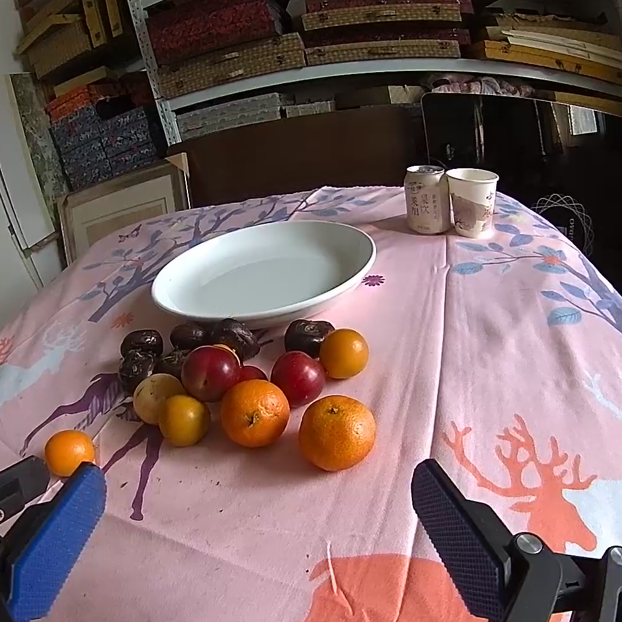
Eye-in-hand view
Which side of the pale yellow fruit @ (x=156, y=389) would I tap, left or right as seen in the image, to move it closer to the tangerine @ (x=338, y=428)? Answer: left
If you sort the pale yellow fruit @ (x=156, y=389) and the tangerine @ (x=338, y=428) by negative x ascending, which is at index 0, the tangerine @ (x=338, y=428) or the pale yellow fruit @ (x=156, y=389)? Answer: the tangerine
